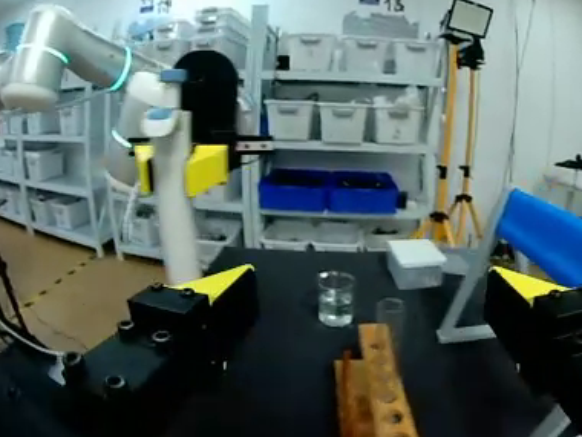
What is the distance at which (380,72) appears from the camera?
68.45 inches

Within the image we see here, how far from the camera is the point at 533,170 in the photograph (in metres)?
2.202

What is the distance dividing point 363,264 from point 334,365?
366 mm

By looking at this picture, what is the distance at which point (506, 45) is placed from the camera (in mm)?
1913

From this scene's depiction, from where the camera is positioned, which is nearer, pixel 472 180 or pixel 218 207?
pixel 218 207

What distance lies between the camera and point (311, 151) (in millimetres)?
2431

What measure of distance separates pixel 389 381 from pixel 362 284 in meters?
0.384

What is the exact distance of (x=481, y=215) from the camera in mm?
2378

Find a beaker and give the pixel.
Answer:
[334, 296]

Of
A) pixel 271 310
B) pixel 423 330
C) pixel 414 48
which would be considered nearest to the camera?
pixel 423 330

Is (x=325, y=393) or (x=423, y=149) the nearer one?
(x=325, y=393)

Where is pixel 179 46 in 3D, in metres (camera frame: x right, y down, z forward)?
(-0.802, -1.063, 1.846)

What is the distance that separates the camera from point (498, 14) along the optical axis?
1.842 meters

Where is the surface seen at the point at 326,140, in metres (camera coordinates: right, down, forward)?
(0.204, -0.452, 1.829)

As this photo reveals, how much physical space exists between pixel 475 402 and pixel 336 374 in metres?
0.196

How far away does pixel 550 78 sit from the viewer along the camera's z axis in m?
1.926

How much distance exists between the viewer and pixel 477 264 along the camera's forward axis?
41.9cm

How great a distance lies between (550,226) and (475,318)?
307 millimetres
